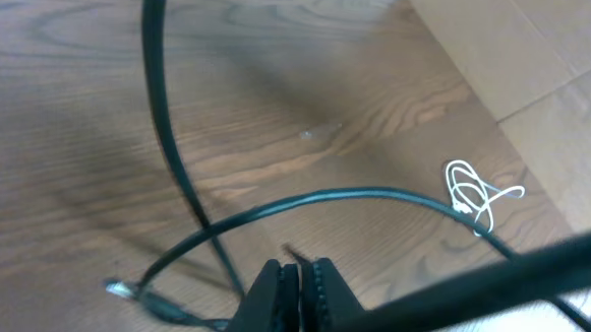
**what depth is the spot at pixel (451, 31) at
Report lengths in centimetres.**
77.0 centimeters

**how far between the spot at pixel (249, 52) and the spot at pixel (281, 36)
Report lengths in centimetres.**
8.1 centimeters

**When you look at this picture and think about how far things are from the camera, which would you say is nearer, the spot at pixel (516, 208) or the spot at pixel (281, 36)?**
the spot at pixel (281, 36)

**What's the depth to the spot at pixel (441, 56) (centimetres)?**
78.3 centimeters

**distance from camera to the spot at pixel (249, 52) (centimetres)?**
48.3 centimeters

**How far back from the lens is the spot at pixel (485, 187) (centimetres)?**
61.8 centimeters

